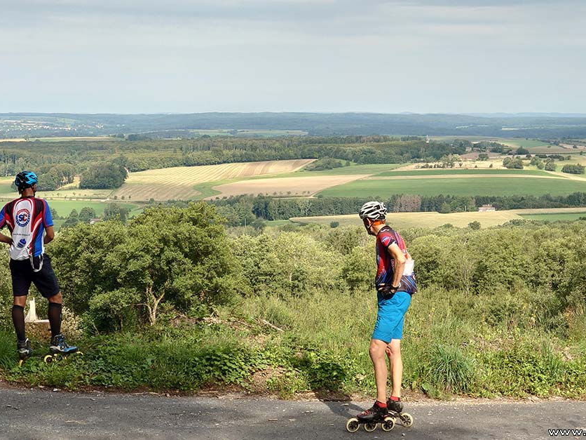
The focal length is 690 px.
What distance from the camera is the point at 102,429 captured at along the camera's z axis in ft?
21.2

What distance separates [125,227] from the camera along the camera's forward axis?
40.7 m

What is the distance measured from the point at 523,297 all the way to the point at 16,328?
35376 mm

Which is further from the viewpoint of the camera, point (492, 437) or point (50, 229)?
point (50, 229)

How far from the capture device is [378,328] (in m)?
6.67

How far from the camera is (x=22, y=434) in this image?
20.5ft

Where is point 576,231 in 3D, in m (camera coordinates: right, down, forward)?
(27.29, 1.15, 65.76)

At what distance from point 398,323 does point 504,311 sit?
26.6 metres

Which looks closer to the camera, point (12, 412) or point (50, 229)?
point (12, 412)

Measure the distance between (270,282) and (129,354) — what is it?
159 ft

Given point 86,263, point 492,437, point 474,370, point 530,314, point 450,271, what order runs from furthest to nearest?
point 450,271
point 86,263
point 530,314
point 474,370
point 492,437

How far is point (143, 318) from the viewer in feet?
84.0

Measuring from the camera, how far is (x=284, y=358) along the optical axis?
330 inches

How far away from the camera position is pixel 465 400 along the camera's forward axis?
7.69m

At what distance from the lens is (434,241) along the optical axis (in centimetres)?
5689

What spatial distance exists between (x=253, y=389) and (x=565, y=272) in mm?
38027

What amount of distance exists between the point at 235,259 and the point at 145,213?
22.2 ft

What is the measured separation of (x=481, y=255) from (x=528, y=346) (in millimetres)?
44305

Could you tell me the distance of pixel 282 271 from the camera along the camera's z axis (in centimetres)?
5740

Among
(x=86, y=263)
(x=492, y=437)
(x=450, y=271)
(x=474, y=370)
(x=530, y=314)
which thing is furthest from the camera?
(x=450, y=271)

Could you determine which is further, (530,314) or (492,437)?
(530,314)

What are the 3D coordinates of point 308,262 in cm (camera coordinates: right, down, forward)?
(135, 359, 5895)

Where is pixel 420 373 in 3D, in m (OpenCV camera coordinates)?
(1.48, 1.79, 8.02)
